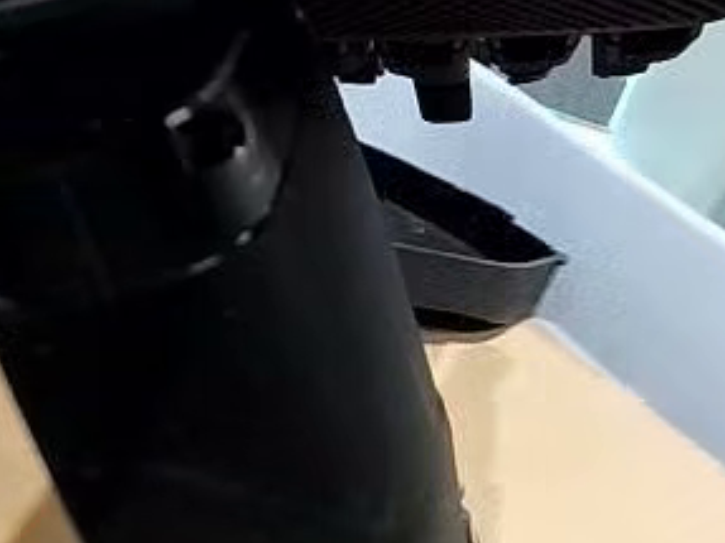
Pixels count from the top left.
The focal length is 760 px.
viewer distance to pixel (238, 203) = 5.4 centimetres
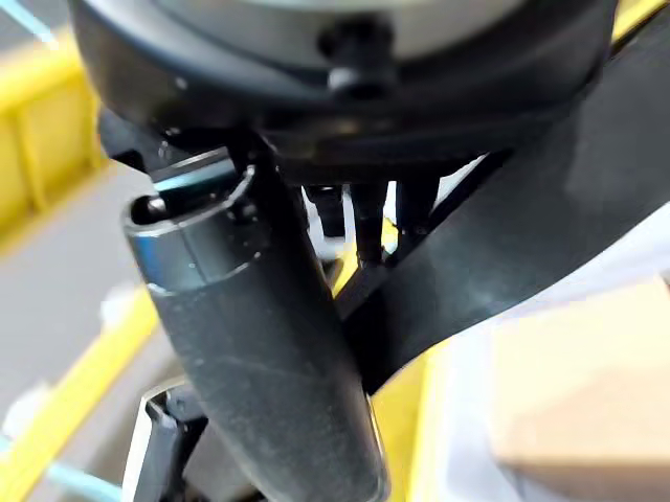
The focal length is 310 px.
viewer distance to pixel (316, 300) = 7.0 centimetres
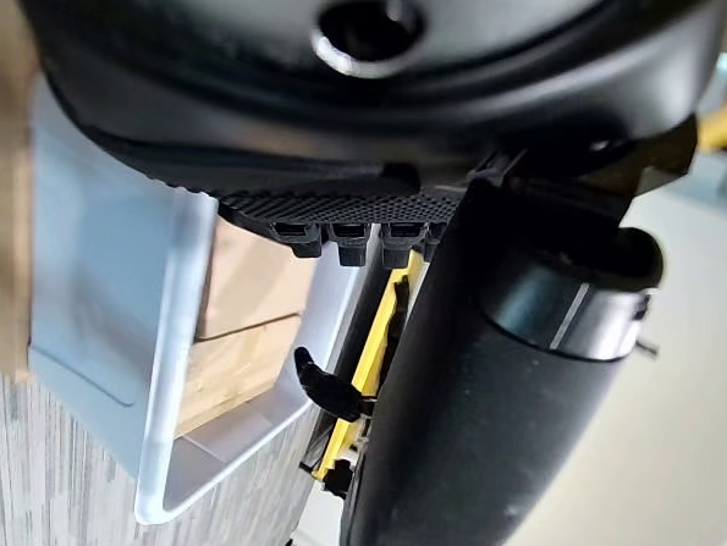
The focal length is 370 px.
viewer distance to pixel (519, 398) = 5.9 centimetres
